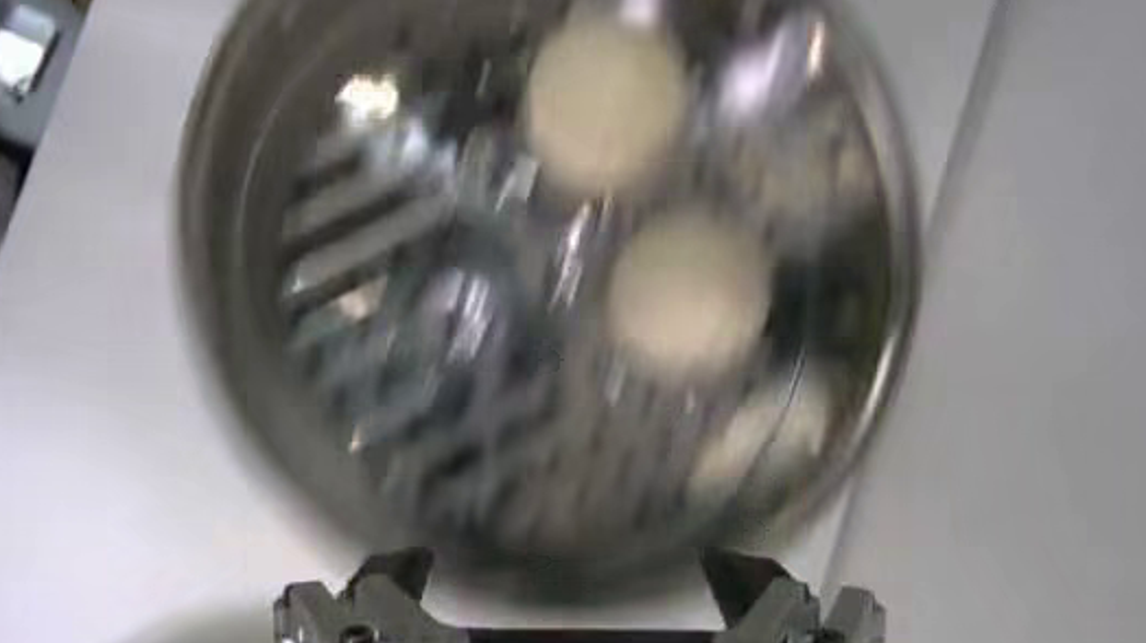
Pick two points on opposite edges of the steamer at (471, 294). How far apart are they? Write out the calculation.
True span: about 27.9 cm
Edge pixels: (202, 294), (915, 294)
Apparent span = 915 - 202 = 713 px
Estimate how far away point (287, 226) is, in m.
0.32
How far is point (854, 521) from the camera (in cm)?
53.3
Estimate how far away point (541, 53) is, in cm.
31.7
